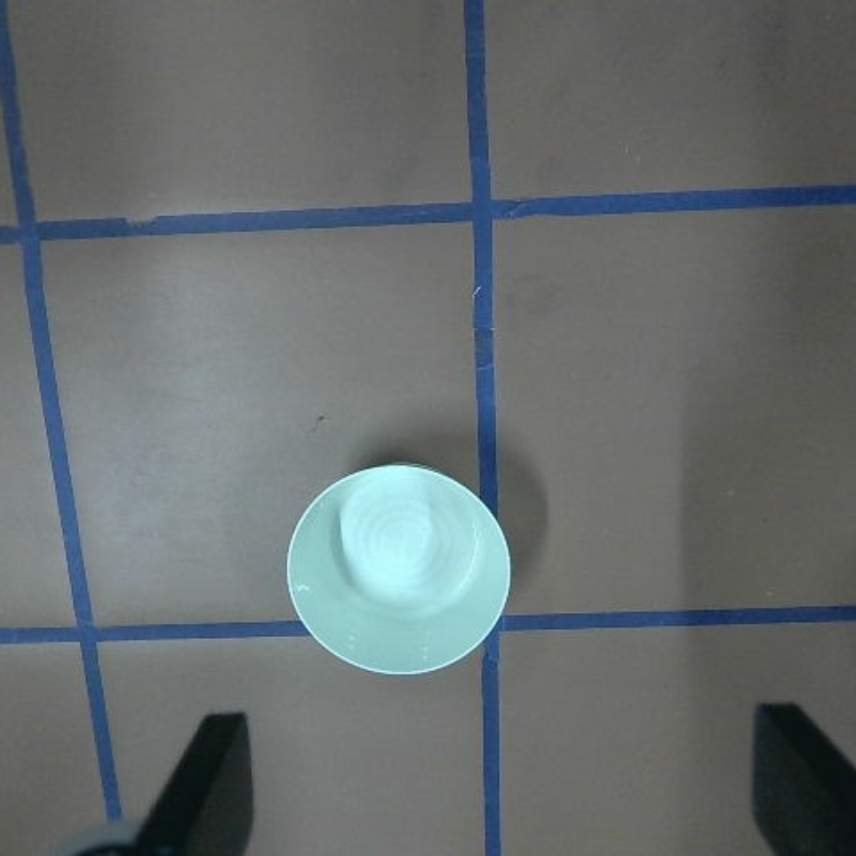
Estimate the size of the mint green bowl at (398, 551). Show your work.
Actual size ≈ 11.8 cm
Opposite edges: (288, 568), (509, 568)
Size in the image = 509 − 288 = 221 px
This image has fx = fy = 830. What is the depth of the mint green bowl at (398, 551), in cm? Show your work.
Depth = focal length × actual size / size in the image = 830 × 11.8 / 221 = 44.3 cm
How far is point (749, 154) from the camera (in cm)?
42.8
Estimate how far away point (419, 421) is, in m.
0.465
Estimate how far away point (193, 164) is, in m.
0.436
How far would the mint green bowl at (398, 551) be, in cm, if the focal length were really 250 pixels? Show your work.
Depth = focal length × actual size / size in the image = 250 × 11.8 / 221 = 13.3 cm
